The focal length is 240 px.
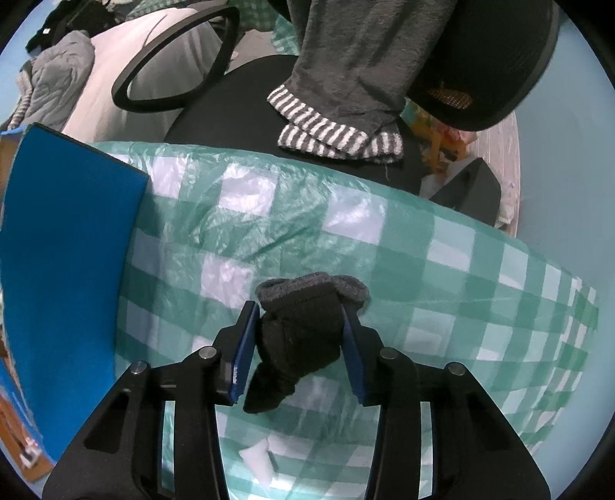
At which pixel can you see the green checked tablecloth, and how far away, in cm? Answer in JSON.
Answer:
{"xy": [441, 277], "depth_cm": 13.5}

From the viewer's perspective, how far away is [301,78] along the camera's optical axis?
1.171 ft

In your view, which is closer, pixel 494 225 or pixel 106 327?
pixel 106 327

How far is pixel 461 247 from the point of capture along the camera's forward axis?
13.3cm

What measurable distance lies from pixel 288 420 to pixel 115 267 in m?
0.17

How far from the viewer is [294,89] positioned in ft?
1.20

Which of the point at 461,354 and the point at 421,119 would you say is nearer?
the point at 461,354

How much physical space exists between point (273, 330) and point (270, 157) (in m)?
0.11

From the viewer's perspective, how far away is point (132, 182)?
138mm

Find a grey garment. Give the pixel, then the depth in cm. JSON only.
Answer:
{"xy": [346, 64], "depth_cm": 29.8}

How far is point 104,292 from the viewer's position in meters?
0.14

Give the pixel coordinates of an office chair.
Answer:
(492,64)

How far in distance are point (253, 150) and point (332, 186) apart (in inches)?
11.56

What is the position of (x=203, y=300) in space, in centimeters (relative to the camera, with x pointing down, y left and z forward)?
(3.4, 6.3, 14.8)

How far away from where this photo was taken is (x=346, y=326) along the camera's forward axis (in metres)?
0.10

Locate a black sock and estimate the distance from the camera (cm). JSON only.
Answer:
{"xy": [298, 338], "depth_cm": 10.3}

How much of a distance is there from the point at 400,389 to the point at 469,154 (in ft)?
2.79

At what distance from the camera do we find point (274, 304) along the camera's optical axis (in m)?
0.10

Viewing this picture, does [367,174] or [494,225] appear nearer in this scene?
[494,225]

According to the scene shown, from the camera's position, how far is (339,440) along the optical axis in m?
0.14

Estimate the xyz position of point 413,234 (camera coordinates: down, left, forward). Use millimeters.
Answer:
(-10, -73, 137)
